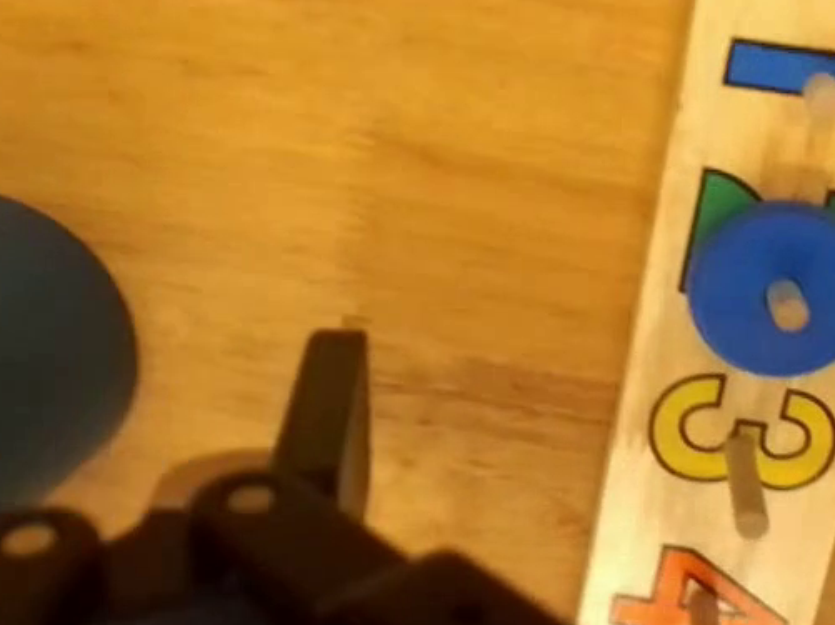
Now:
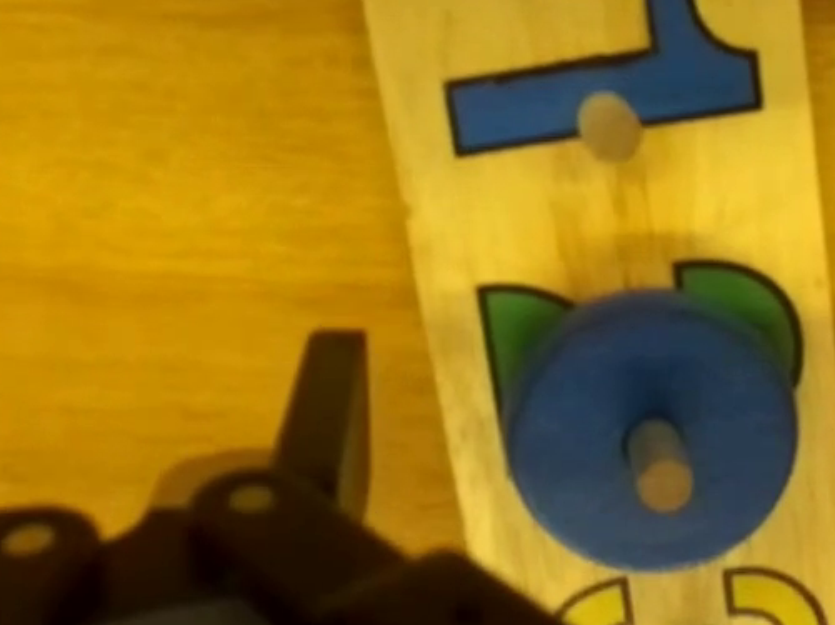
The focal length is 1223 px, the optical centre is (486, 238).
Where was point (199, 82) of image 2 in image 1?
[542, 39]
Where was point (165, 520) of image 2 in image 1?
on the gripper
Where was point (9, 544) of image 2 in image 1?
on the gripper
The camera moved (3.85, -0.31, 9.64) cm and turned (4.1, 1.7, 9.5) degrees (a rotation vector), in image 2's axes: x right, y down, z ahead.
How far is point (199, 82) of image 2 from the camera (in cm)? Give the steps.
Same point in image 1: (542, 39)
Lens distortion: small
Corrected for the turn = (542, 39) rotated by (-4.1, -1.7, -9.5) degrees = (479, 124)
Disparity in x = 479 − 199 = 280 px
Pixels from centre = 479 − 486 = -7 px
Depth = (focal length × move right − pixels from centre × move ahead) ÷ disparity = (1223 × 3.85 − (-7) × 9.64) ÷ 280 = (4708.55 − (-67.48)) ÷ 280 = 4776.03 ÷ 280 = 17.1 cm
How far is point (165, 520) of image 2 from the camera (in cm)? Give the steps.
Same point in image 1: it moves with the camera, so can't triangulate
Estimated depth ≈ 11.9 cm
